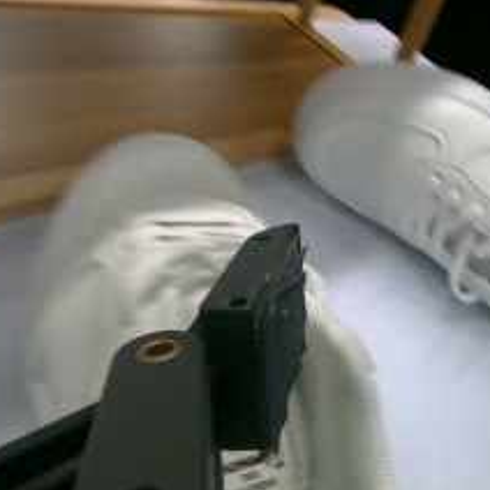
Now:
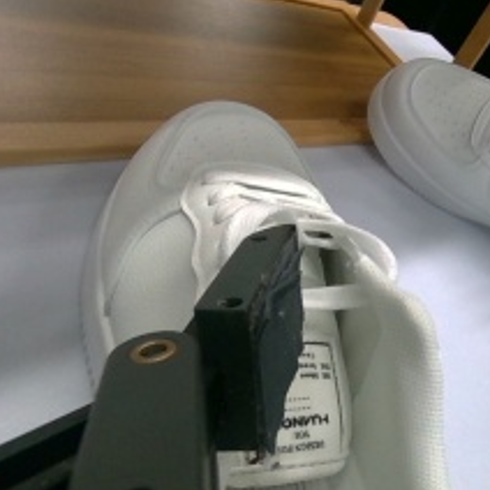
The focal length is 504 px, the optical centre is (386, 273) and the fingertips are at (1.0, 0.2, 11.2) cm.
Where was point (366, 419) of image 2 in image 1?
[321, 447]
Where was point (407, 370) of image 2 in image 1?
[343, 399]
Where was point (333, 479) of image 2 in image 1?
out of view
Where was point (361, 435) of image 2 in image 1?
[319, 463]
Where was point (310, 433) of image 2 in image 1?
[260, 472]
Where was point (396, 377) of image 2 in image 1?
[335, 407]
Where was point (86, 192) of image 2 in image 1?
[15, 251]
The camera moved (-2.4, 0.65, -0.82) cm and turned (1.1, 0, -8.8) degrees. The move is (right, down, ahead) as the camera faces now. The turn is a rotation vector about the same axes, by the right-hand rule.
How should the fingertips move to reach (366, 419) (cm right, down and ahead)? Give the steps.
Same point in image 1: (321, 447)
Lens distortion: small
With the camera's turn undone = (321, 447) rotated by (-1.1, 0, 8.8) degrees = (294, 446)
Parallax in x = 294 - 366 = -72 px
Pixels from centre = 294 - 386 = -92 px
Depth = (focal length * move right - pixels from centre * move ahead) / parallax = (504 * (-2.4) - (-92) * (-0.82)) / (-72) = (-1209.6 - 75.44) / (-72) = -1285.04 / (-72) = 17.8 cm
Right of the camera = (x - centre x) * depth / focal length = (366 - 386) * 17.8 / 504 = -0.7 cm
Down from the camera = (y - centre y) * depth / focal length = (419 - 273) * 17.8 / 504 = 5.2 cm
Offset = (right, down, depth) - fingertips = (-0.7, 5.2, 17.8) - (1.0, 0.2, 11.2) = (-1.7, 5.0, 6.6) cm
Between the fingers? no
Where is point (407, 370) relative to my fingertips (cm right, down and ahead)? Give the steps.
Same point in image 1: (343, 399)
Lens distortion: small
With the camera's turn undone = (343, 399) rotated by (-1.1, 0, 8.8) degrees = (323, 401)
Parallax in x = 323 - 407 = -84 px
Pixels from centre = 323 - 386 = -63 px
Depth = (focal length * move right - pixels from centre * move ahead) / parallax = (504 * (-2.4) - (-63) * (-0.82)) / (-84) = (-1209.6 - 51.66) / (-84) = -1261.26 / (-84) = 15.0 cm
Right of the camera = (x - centre x) * depth / focal length = (407 - 386) * 15.0 / 504 = 0.6 cm
Down from the camera = (y - centre y) * depth / focal length = (370 - 273) * 15.0 / 504 = 2.9 cm
Offset = (right, down, depth) - fingertips = (0.6, 2.9, 15.0) - (1.0, 0.2, 11.2) = (-0.4, 2.7, 3.8) cm
Between the fingers? no
